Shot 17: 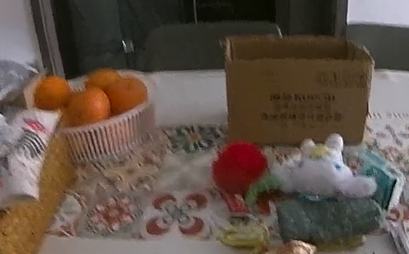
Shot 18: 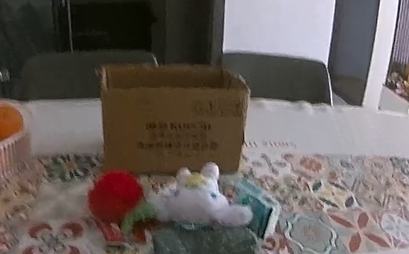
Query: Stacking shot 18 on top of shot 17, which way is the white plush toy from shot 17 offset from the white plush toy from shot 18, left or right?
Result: right
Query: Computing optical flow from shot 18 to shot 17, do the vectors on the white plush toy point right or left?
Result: right
